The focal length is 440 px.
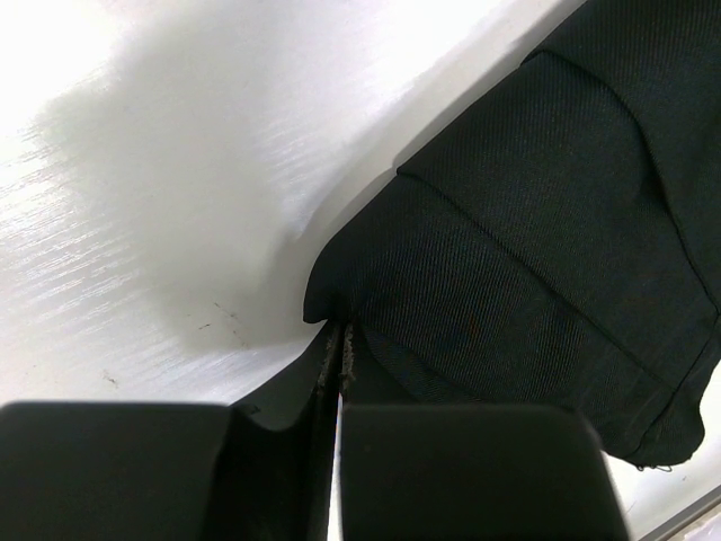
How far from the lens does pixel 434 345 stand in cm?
16.4

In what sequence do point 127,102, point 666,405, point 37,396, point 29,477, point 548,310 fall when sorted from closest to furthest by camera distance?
1. point 29,477
2. point 127,102
3. point 37,396
4. point 548,310
5. point 666,405

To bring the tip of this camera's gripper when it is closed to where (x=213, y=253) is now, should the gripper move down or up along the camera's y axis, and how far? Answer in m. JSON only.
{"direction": "up", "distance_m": 0.023}

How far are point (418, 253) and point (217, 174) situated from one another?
0.218 ft

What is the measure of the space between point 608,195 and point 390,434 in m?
0.170

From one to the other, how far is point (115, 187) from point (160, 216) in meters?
0.013

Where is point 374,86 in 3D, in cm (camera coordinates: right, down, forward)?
(0.4, -5.3, 12.5)

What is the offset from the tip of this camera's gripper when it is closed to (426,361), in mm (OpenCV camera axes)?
(31, 16, 16)

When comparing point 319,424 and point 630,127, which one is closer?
point 319,424

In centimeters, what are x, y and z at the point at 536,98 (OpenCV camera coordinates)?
(5.6, -5.6, 14.0)

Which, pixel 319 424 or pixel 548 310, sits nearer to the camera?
pixel 319 424

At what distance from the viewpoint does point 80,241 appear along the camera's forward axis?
4.57 inches

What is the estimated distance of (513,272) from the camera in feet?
0.535

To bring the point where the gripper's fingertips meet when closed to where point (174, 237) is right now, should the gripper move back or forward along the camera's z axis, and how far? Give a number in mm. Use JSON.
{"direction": "back", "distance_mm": 25}

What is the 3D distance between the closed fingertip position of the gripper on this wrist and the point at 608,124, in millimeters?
114

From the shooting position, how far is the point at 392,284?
147 millimetres

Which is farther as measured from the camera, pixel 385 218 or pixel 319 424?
pixel 385 218

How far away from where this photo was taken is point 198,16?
10.4 centimetres

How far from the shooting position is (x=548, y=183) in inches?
6.03

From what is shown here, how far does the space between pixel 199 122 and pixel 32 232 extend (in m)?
0.051

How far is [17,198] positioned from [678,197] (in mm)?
230

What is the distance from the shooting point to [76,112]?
0.104 metres

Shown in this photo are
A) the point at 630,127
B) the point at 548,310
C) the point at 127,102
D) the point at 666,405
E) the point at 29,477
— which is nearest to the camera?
the point at 29,477

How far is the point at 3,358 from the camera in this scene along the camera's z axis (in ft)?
0.401

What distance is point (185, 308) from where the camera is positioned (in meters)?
0.134

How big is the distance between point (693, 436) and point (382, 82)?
292 millimetres

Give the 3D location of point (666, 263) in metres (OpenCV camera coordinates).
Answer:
(0.142, -0.005, 0.203)
